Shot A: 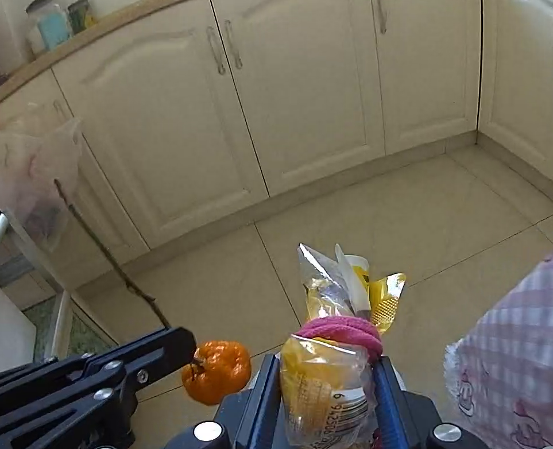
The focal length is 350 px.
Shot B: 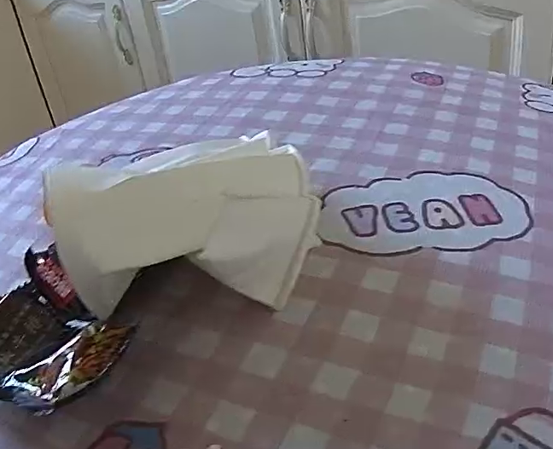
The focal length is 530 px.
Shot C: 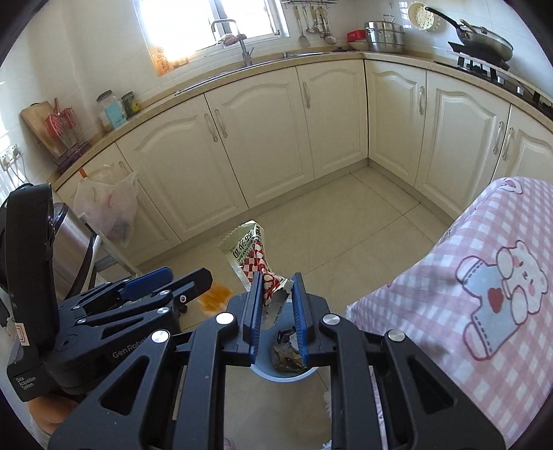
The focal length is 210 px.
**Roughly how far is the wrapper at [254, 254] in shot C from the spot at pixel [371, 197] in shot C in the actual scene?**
around 46.4 in

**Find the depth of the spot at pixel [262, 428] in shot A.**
around 3.0 in

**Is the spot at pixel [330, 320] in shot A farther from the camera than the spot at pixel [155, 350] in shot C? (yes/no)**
yes

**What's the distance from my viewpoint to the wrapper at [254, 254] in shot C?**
around 5.4 in

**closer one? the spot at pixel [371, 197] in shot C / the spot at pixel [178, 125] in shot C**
the spot at pixel [178, 125] in shot C

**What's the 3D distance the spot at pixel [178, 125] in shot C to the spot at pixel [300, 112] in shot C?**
around 22.3 in

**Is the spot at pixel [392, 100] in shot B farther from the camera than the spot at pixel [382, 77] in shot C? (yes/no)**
no

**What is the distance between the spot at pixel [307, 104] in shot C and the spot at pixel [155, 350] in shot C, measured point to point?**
around 42.5 in

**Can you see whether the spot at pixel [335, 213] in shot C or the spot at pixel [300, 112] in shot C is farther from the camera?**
the spot at pixel [335, 213] in shot C

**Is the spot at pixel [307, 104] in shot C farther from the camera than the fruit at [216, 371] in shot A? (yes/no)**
yes

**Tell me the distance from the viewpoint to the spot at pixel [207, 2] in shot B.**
around 35.8 in

